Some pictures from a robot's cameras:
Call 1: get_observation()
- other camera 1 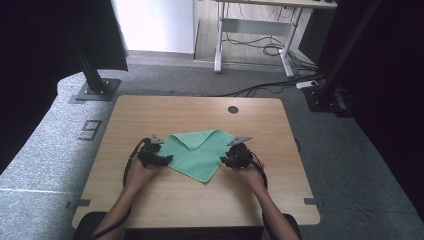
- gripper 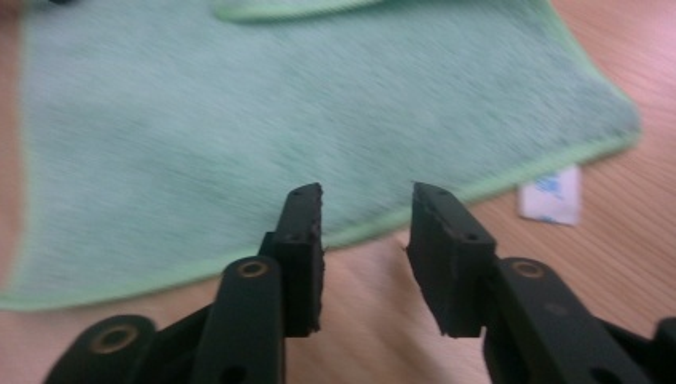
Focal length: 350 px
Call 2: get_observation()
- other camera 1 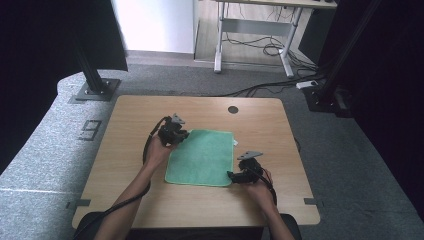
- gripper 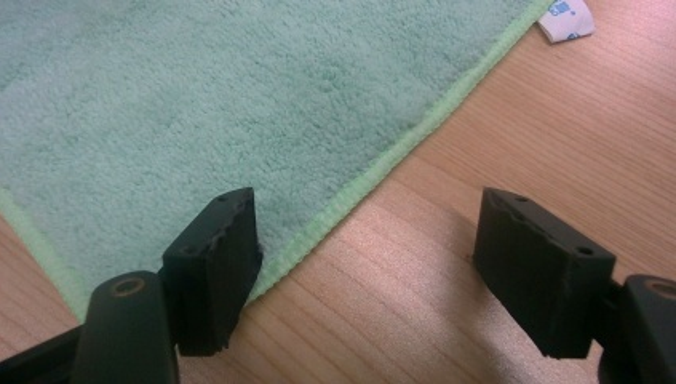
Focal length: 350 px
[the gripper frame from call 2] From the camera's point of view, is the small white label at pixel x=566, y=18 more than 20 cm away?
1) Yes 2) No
2)
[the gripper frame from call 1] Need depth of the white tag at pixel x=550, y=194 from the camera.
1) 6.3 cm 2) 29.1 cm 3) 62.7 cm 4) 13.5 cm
4)
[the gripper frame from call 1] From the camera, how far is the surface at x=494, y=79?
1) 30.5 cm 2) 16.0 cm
2)
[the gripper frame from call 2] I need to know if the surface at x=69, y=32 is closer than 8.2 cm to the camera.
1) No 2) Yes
1)
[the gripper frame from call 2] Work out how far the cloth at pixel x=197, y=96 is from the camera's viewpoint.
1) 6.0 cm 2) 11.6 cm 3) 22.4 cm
2)
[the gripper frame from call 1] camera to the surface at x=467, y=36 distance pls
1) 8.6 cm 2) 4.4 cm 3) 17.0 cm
3)
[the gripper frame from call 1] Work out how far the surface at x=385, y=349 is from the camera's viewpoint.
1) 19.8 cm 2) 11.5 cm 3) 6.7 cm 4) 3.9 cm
2)
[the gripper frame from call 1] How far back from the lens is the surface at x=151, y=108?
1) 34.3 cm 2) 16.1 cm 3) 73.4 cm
2)
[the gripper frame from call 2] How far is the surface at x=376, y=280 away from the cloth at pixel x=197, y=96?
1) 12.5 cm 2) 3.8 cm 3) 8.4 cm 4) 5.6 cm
3)
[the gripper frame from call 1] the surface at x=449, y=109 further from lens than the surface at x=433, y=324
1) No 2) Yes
2)
